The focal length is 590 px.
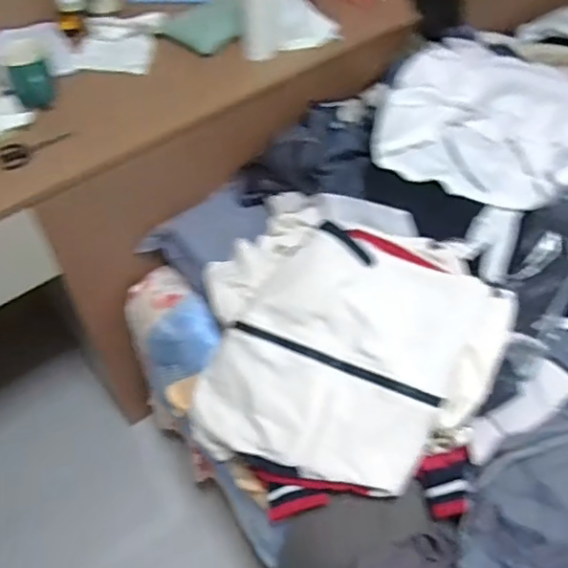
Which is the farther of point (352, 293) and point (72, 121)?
point (72, 121)

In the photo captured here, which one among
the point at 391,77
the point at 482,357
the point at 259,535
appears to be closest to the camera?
the point at 482,357

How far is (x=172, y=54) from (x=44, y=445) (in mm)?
1059

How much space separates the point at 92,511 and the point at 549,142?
4.691ft

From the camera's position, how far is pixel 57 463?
1.57 metres

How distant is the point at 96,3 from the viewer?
1.26m

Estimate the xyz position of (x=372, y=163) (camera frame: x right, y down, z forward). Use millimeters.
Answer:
(144, -197, 990)

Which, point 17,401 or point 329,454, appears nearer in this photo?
point 329,454

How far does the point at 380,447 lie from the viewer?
799mm

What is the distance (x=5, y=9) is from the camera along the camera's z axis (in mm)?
1741

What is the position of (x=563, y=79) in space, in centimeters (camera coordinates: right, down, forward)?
(45.3, -33.1, 100.6)

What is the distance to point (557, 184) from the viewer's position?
0.89 m

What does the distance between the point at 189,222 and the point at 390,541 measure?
647 mm

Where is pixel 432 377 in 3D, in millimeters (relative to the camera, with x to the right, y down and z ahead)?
(199, 126, 806)

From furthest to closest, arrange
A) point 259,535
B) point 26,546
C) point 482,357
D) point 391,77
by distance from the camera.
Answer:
point 26,546 > point 391,77 > point 259,535 > point 482,357

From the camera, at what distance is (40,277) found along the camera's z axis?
40.57 inches

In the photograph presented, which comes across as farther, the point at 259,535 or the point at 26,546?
the point at 26,546

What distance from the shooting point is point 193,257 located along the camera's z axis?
1053 millimetres

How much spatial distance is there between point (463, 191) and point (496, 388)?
307 mm

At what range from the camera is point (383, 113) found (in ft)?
3.42

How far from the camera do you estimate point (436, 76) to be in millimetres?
1074

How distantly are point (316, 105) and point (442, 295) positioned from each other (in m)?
0.50

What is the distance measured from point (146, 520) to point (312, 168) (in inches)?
46.89
